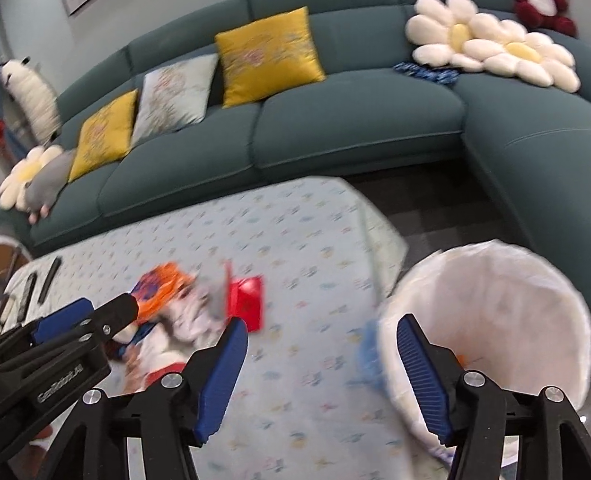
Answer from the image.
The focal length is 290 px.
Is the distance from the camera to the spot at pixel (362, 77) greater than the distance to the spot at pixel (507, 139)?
yes

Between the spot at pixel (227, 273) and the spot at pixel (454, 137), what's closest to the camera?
the spot at pixel (227, 273)

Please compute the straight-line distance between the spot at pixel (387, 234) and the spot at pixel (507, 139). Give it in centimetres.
around 43.1 centimeters

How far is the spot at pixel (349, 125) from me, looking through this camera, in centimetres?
around 82.2 centimeters

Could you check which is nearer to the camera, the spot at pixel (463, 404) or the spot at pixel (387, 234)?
the spot at pixel (463, 404)

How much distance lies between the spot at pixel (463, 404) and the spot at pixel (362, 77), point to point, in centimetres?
around 115.3 centimeters

